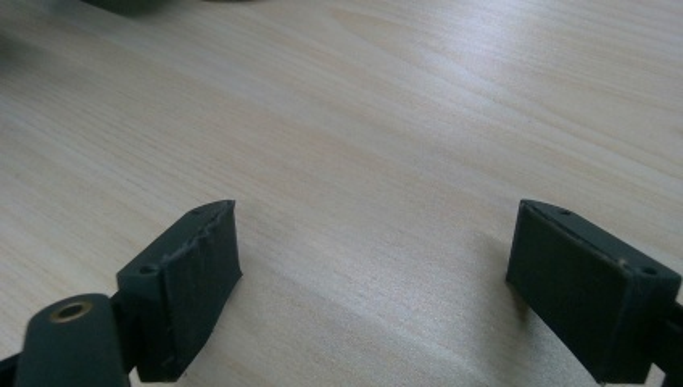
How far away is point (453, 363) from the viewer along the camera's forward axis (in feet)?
0.306

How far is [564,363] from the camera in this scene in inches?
3.67

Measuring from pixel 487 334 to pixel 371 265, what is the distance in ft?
0.122

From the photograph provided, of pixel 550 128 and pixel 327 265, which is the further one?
pixel 550 128

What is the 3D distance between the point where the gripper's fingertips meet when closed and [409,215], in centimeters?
1.4

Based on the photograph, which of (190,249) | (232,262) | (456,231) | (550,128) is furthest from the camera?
(550,128)

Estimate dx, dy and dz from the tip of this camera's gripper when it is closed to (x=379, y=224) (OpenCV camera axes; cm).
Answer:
(0.4, 0.4, 0.0)

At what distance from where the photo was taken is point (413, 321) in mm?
98

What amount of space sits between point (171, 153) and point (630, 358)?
5.36 inches

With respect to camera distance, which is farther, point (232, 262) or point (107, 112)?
point (107, 112)

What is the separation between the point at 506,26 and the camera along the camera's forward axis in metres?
0.160

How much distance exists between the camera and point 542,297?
0.077 meters

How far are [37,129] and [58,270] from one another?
0.061m

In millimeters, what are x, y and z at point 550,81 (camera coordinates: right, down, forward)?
(86, -46, 143)

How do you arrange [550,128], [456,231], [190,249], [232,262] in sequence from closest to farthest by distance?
[190,249], [232,262], [456,231], [550,128]

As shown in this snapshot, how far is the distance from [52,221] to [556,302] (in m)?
0.145

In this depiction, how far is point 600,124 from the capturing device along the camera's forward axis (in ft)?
0.435

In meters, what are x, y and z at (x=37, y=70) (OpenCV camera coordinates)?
(-0.128, -0.052, 0.147)

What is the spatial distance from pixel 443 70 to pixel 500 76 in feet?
0.076

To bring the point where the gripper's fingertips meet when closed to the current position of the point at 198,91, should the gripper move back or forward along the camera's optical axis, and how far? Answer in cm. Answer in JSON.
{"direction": "forward", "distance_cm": 2.8}

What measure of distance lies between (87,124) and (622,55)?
222 millimetres

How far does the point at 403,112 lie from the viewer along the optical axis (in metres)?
0.135

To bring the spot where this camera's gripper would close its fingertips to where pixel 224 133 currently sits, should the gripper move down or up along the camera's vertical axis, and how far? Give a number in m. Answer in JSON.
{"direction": "up", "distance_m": 0.029}

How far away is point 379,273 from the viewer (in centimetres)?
10.5

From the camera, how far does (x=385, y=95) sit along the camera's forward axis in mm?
139

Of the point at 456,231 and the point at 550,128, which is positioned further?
the point at 550,128

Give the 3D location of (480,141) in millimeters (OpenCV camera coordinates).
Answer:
(52, -19, 129)
